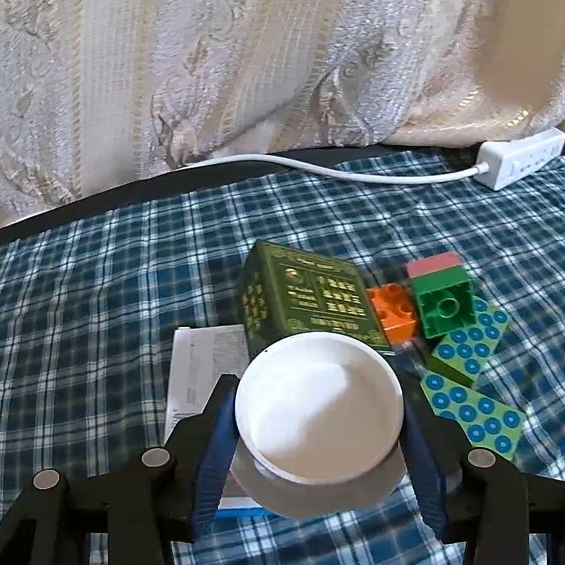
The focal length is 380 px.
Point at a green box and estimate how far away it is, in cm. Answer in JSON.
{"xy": [292, 290], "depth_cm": 17.9}
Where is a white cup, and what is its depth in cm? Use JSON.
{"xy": [320, 408], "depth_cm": 10.5}
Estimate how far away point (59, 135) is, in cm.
28.7
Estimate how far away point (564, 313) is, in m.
0.24
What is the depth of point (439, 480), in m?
0.07
